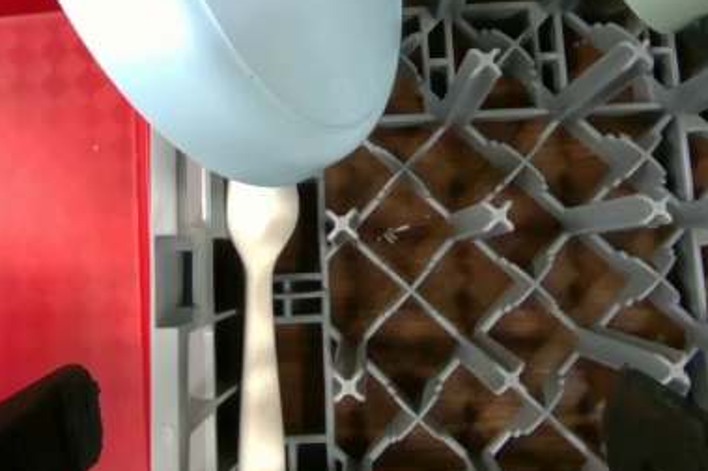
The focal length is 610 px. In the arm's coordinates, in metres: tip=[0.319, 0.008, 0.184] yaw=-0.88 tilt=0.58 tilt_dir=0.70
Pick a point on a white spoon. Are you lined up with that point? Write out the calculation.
White spoon: at (262, 206)
Where the gripper would land: (352, 308)
Gap right in the image ≈ -0.038 m
Gap up in the image ≈ 0.044 m
Image right, in the arm's axes = (cos(yaw), sin(yaw)) = (cos(-0.88), sin(-0.88)) = (0.637, -0.771)
Image up, in the arm's axes = (-sin(yaw), cos(yaw)) = (0.771, 0.637)
Move = gap right × image right + gap up × image up = -0.038 × (0.637, -0.771) + 0.044 × (0.771, 0.637) = (0.010, 0.057) m
New position = tip + move = (0.319, 0.008) + (0.010, 0.057) = (0.329, 0.065) m
Length of the move = √(0.010² + 0.057²) = 0.058 m
Lined up (within 0.02 m)? 0.058 ≥ 0.02, so no
